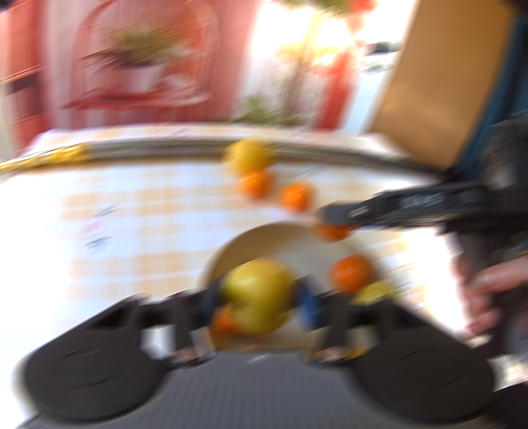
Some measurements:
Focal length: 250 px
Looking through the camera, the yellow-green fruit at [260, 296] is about 11.8 centimetres away.
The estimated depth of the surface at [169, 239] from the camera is 24.6 centimetres.
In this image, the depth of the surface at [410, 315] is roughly 7.3 centimetres.
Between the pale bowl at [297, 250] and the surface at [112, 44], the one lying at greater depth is the surface at [112, 44].
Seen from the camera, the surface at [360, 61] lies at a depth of 65.5 centimetres.
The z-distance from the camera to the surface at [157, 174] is 31.4 centimetres.
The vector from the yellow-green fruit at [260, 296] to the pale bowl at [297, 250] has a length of 14.8 centimetres.
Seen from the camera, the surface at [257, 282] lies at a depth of 12.1 centimetres.
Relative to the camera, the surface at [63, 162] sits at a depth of 28.2 centimetres.
